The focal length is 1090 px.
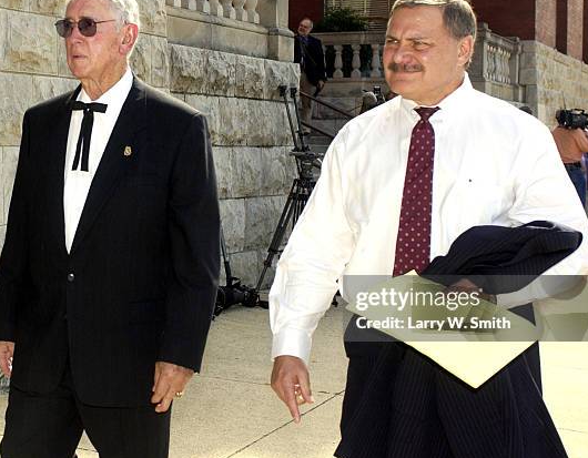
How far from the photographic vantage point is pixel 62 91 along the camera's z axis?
23.6 ft

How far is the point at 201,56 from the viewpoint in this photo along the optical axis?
31.8ft

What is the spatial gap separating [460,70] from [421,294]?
0.77 meters

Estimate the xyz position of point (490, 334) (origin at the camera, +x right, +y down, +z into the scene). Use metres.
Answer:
(0.53, 0.29, 2.96)

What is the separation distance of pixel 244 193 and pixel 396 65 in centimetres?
724

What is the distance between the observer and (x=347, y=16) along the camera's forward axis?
71.8ft

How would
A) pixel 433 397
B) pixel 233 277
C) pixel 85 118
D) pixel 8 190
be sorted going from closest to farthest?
pixel 433 397
pixel 85 118
pixel 8 190
pixel 233 277

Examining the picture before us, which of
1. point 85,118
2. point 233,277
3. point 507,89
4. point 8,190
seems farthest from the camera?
point 507,89

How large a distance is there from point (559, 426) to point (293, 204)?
439 cm

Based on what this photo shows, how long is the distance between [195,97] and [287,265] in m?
6.33

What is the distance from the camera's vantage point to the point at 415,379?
310cm

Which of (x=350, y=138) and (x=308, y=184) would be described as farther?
(x=308, y=184)

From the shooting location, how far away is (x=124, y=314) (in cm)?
358

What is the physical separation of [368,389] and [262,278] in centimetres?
678

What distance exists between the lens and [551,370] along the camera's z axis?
25.9 feet

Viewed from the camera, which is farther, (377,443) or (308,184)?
(308,184)

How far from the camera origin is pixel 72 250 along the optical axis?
3553 millimetres

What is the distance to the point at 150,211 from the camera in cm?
361

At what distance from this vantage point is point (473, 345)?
9.72ft

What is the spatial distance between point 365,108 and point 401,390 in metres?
8.53

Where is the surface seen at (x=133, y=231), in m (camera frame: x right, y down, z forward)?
(-0.53, 0.01, 3.59)

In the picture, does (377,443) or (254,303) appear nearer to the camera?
(377,443)

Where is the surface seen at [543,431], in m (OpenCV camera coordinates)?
(0.71, 0.58, 3.10)
